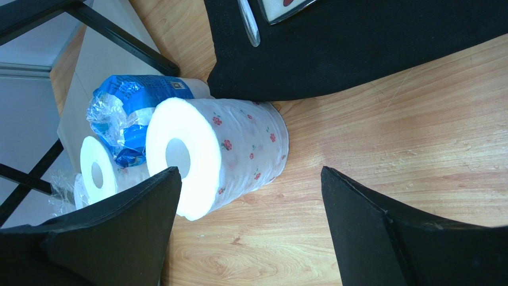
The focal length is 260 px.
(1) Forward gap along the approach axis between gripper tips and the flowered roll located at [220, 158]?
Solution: The remaining forward travel before the fingers are even with the flowered roll located at [220, 158] is 3.7 centimeters.
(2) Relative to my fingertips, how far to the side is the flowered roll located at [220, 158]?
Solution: Relative to the jaws, the side-to-side position of the flowered roll located at [220, 158] is 2.3 centimeters left.
